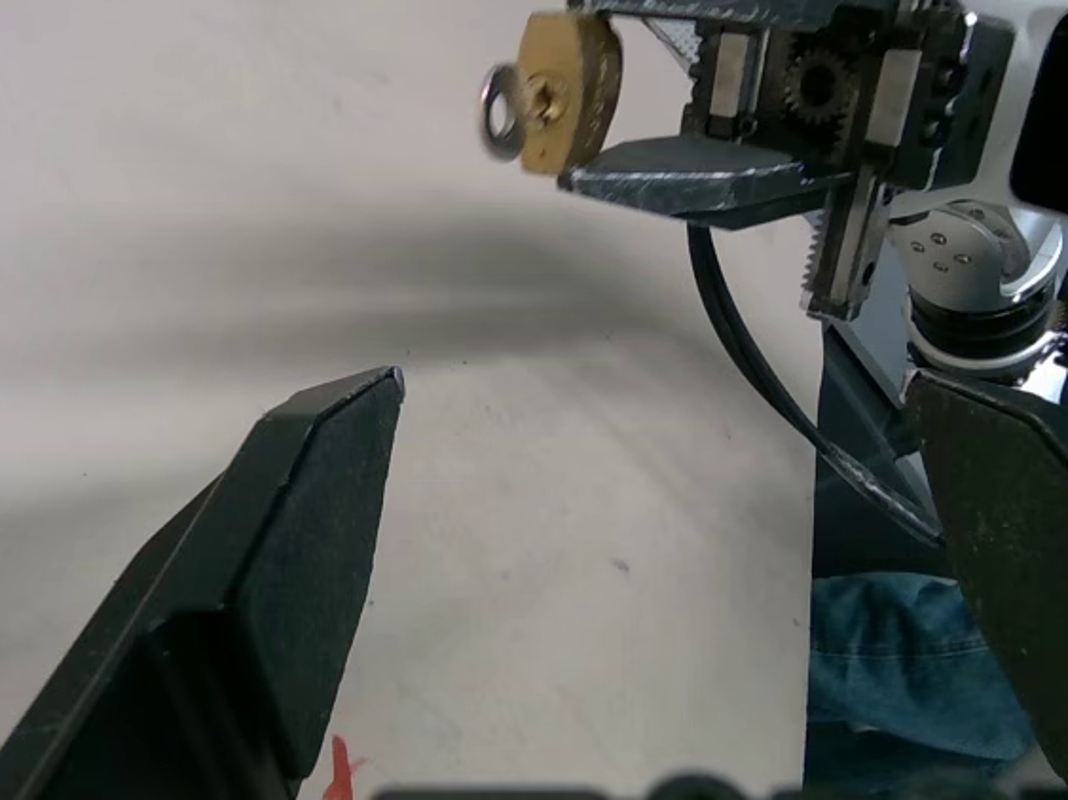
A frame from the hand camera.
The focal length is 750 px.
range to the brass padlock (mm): 132
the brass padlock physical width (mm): 23
